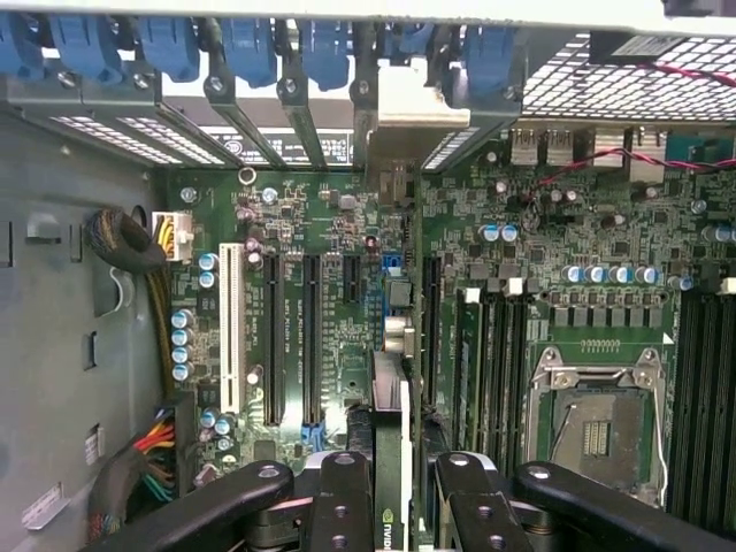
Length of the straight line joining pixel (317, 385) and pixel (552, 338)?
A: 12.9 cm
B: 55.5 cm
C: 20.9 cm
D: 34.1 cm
A: 12.9 cm
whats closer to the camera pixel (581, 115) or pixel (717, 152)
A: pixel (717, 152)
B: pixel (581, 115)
B: pixel (581, 115)
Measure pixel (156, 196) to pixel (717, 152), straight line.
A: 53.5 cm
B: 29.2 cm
B: 29.2 cm
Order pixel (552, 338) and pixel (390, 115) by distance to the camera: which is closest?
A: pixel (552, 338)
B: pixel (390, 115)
B: pixel (390, 115)
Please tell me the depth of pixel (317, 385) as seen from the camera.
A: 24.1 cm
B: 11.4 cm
A: 24.1 cm
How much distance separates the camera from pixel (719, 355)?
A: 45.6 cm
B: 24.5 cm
B: 24.5 cm
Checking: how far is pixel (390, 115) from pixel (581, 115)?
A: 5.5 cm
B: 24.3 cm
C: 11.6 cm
C: 11.6 cm
